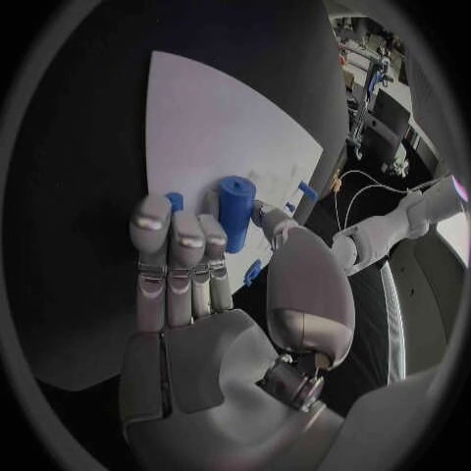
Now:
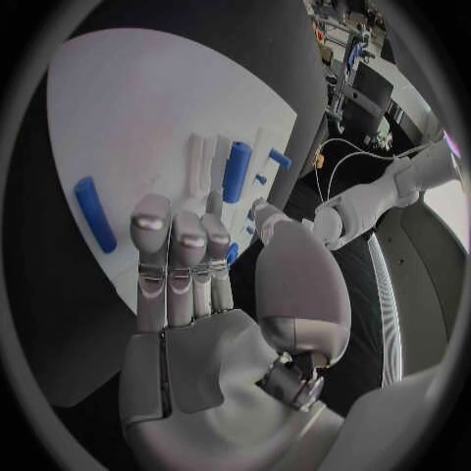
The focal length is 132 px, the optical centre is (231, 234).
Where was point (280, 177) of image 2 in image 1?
[303, 203]
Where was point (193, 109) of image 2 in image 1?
[255, 151]
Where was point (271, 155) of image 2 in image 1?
[300, 186]
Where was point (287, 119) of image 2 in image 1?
[315, 154]
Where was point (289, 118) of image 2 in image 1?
[317, 153]
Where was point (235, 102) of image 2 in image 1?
[281, 146]
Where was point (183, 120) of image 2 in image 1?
[247, 159]
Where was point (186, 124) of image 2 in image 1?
[248, 163]
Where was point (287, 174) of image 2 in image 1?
[309, 200]
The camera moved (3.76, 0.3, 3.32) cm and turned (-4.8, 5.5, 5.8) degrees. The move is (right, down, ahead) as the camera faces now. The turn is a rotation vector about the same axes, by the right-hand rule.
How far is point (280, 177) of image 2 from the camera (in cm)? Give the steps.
Match in image 1: (303, 203)
Lens distortion: too large to triangulate
Depth ≈ 37.9 cm
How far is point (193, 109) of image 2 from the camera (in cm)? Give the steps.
Match in image 1: (255, 151)
Lens distortion: too large to triangulate
Depth ≈ 9.1 cm
